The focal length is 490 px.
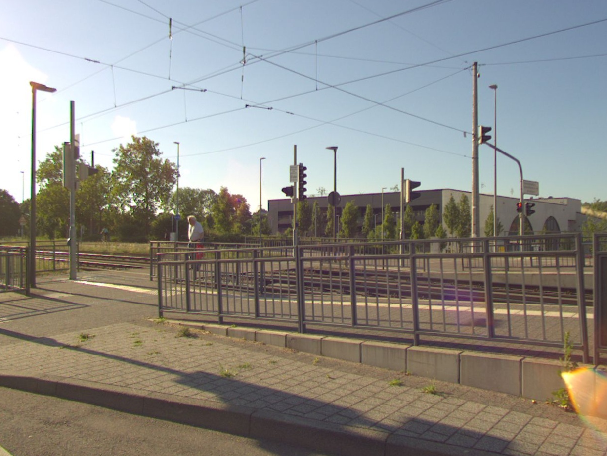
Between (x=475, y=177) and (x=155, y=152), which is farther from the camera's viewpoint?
(x=155, y=152)

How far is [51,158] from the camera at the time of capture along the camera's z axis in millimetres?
67706

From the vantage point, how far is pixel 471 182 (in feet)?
103

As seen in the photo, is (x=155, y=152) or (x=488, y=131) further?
(x=155, y=152)

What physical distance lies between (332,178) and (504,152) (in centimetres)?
1117

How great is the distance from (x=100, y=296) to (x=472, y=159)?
26705 millimetres

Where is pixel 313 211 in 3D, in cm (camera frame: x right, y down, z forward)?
(101, -182, 5509)

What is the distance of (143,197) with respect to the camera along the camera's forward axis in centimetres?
5272

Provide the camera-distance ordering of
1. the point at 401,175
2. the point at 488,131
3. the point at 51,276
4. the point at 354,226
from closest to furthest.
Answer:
the point at 51,276
the point at 401,175
the point at 488,131
the point at 354,226

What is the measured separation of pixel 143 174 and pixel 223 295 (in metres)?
45.8

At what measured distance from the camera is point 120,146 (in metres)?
53.0

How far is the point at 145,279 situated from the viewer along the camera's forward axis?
496 inches

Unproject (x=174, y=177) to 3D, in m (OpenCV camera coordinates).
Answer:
(-14.32, -5.33, 54.06)

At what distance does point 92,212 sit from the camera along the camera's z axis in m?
61.2

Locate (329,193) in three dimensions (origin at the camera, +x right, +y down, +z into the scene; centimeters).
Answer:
(102, -131, 1954)

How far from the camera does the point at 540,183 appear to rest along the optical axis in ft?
94.5

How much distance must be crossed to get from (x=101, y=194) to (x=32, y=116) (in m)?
67.5

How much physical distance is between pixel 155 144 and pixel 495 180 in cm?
3622

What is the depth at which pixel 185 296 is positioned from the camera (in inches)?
377

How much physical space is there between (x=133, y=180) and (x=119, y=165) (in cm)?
218

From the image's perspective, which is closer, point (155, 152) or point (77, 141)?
point (77, 141)

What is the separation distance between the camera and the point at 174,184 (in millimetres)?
54601

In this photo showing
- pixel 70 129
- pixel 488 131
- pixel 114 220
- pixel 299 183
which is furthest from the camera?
pixel 114 220
